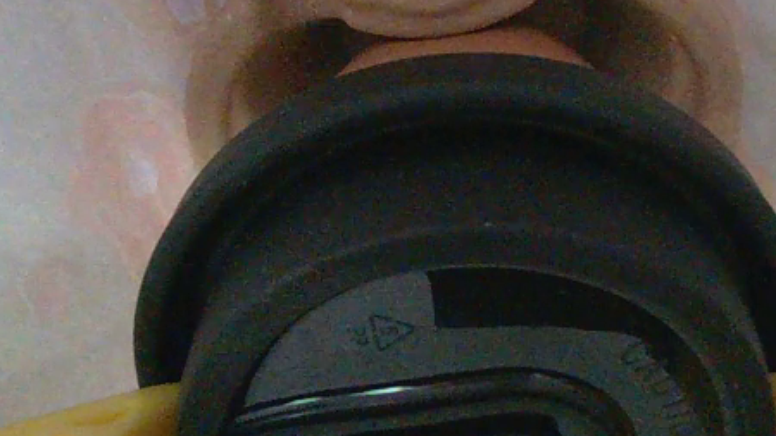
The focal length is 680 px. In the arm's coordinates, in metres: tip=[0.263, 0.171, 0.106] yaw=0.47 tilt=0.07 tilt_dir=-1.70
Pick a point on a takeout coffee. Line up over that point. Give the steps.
Takeout coffee: pixel (469, 324)
Where the gripper would land: (479, 407)
Gap right in the image ≈ -0.001 m
Gap up in the image ≈ 0.024 m
Image right, in the arm's axes = (cos(yaw), sin(yaw)) = (cos(0.47), sin(0.47)) = (0.892, 0.453)
Image up, in the arm's axes = (-sin(yaw), cos(yaw)) = (-0.453, 0.892)
Move = gap right · image right + gap up · image up = -0.001 · (0.892, 0.453) + 0.024 · (-0.453, 0.892) = (-0.012, 0.021) m
New position = tip + move = (0.263, 0.171) + (-0.012, 0.021) = (0.251, 0.192) m
Distance to move = √((-0.012)² + 0.021²) = 0.024 m
Lined up before the move (within 0.02 m)? 0.024 ≥ 0.02, so no
